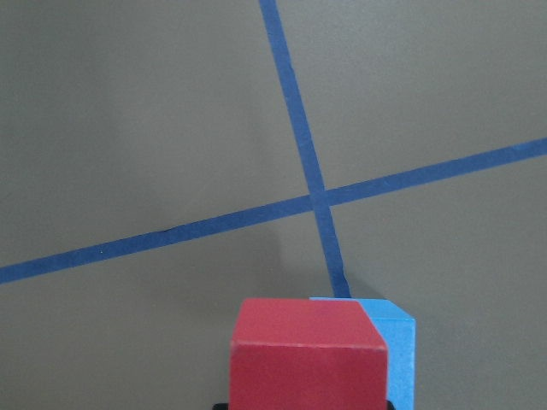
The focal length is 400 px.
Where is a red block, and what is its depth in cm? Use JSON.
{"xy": [304, 354], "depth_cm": 12.7}
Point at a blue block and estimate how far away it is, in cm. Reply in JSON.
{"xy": [396, 325], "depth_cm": 19.0}
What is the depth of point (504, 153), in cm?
24.1
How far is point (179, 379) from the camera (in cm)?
24.2
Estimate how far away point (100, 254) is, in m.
0.245
